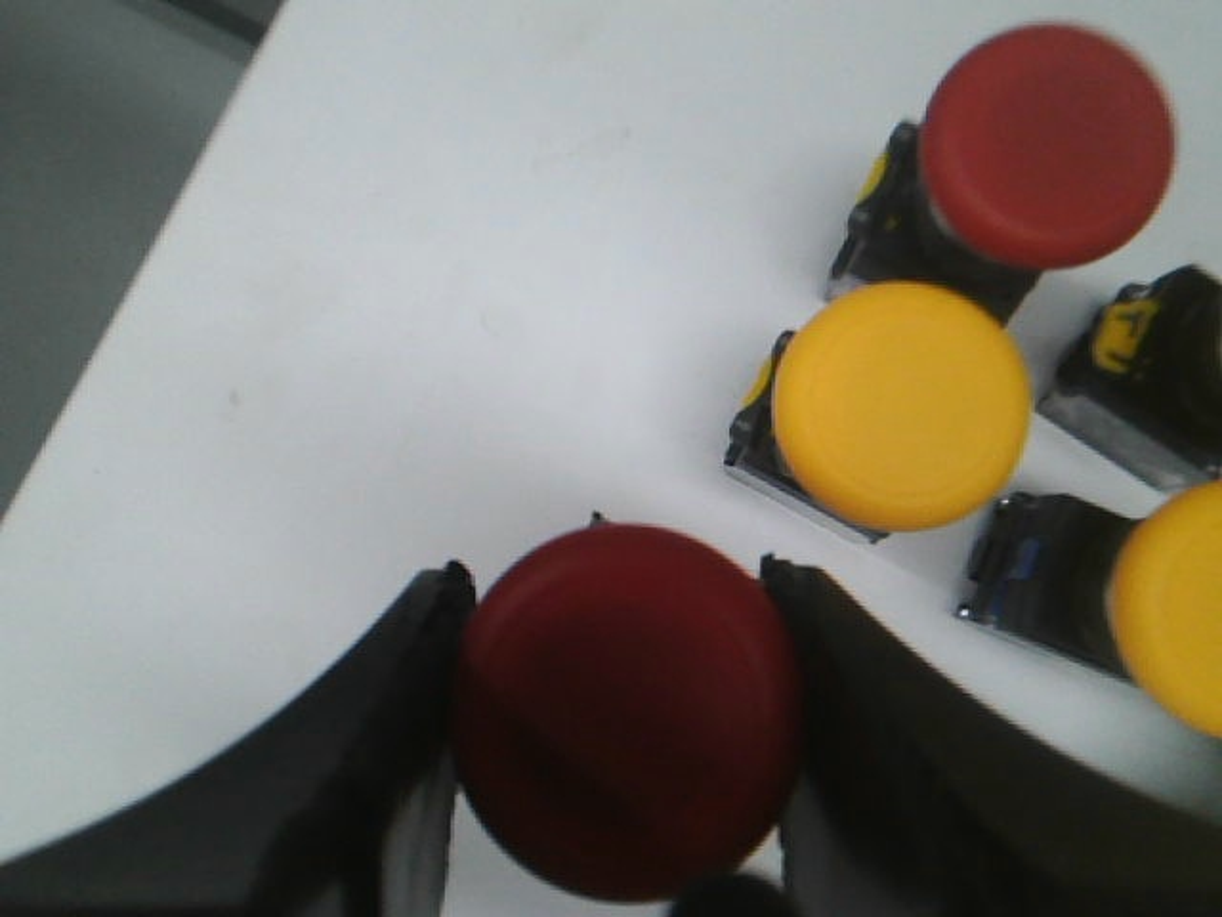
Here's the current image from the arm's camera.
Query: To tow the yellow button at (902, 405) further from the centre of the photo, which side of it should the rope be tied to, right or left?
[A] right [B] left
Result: [A]
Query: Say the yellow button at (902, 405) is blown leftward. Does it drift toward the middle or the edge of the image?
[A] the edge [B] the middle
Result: [B]
